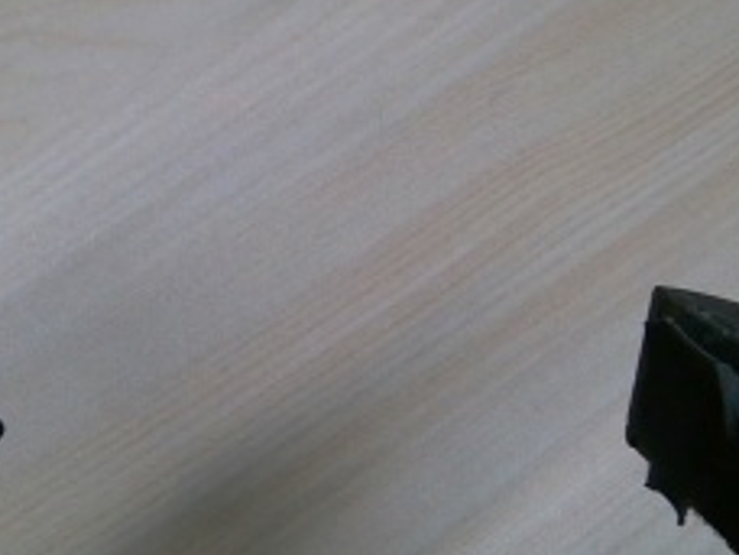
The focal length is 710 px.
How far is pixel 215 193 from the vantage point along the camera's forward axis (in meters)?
0.163

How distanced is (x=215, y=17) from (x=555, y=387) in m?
0.122

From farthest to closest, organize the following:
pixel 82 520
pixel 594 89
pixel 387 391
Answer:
pixel 594 89 > pixel 387 391 > pixel 82 520

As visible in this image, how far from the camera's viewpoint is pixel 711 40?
0.205 meters

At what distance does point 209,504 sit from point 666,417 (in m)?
0.090

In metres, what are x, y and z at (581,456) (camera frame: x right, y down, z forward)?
(0.045, 0.039, 0.162)

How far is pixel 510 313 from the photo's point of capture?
0.169 meters

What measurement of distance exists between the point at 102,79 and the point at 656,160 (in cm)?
13.9

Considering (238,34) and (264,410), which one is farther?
(238,34)

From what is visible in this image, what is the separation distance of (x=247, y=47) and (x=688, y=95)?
0.115 metres

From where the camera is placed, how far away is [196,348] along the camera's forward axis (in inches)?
5.94

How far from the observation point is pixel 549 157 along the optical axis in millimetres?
184

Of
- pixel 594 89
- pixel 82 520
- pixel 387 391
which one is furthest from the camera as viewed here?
pixel 594 89

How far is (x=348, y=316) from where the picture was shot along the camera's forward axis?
0.526 ft

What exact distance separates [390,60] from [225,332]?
0.083 metres

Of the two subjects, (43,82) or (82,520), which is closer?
(82,520)

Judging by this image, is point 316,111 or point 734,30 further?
point 734,30

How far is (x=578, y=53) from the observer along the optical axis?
0.195 m

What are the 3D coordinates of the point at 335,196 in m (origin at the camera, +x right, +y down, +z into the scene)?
(-0.009, -0.019, 0.169)

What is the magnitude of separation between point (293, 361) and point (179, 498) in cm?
3.8

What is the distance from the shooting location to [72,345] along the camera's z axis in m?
0.145

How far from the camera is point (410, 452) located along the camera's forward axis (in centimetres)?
15.4

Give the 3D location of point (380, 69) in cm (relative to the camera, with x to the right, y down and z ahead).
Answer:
(0.2, -5.3, 18.2)
